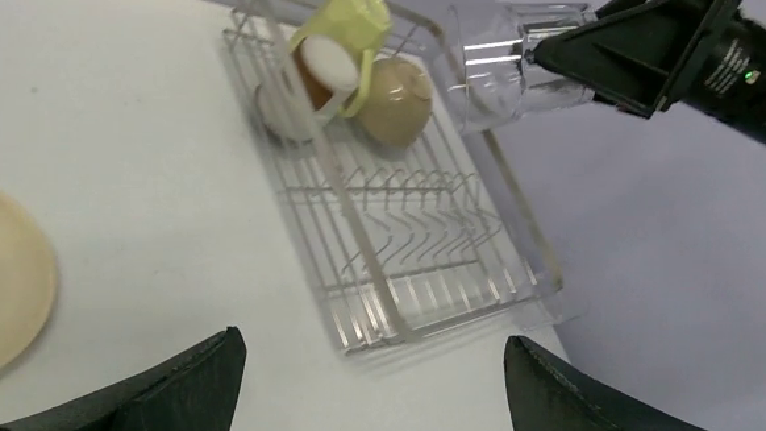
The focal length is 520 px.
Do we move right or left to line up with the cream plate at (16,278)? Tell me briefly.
From the hand's current position, the cream plate at (16,278) is to the left.

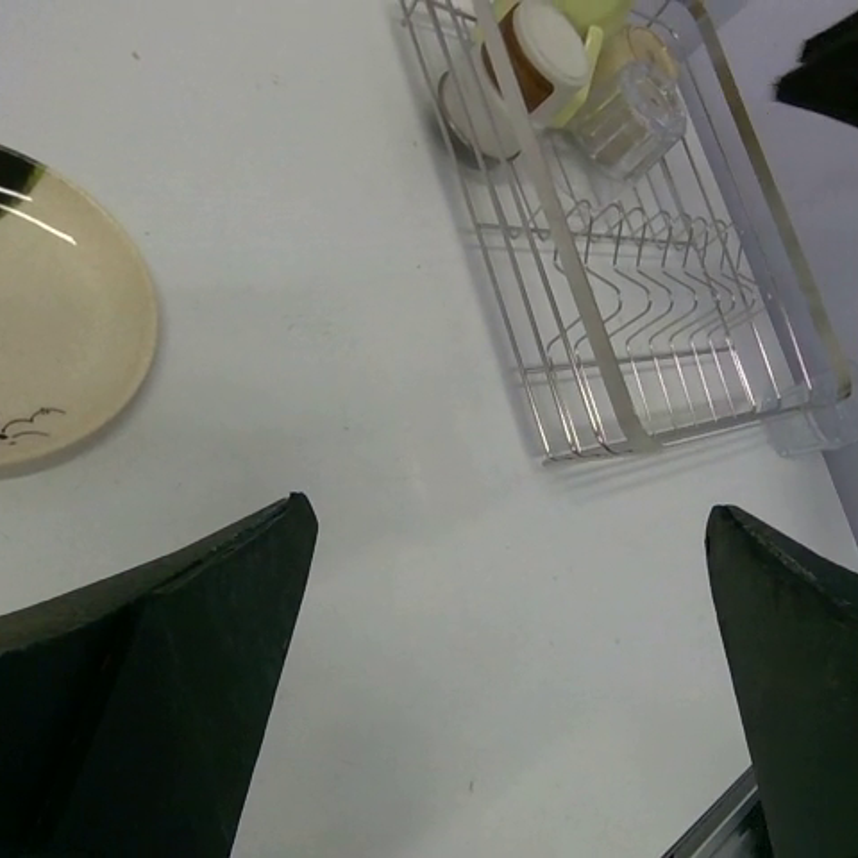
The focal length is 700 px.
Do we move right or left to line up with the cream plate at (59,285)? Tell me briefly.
From the hand's current position, the cream plate at (59,285) is to the left.

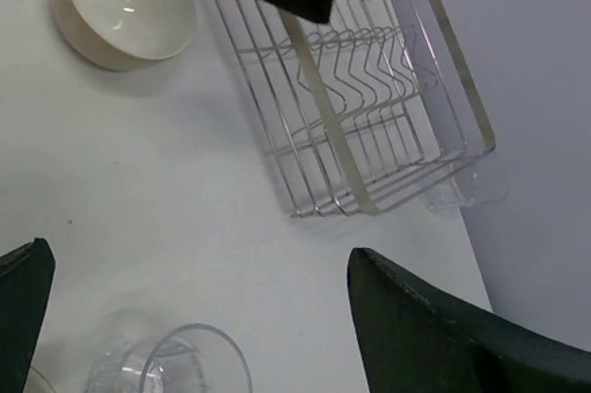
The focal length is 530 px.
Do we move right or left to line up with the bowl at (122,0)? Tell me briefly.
From the hand's current position, the bowl at (122,0) is to the left.

